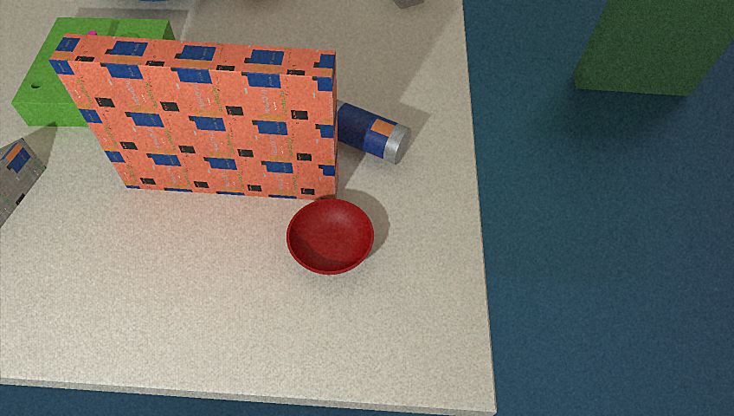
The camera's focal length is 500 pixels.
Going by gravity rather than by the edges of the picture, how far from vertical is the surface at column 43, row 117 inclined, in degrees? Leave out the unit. 0
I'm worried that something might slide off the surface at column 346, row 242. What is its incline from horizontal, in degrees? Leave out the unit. 0
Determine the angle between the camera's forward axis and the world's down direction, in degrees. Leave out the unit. 34
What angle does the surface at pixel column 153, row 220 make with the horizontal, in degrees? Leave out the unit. 0
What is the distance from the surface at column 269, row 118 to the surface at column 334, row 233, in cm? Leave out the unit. 15
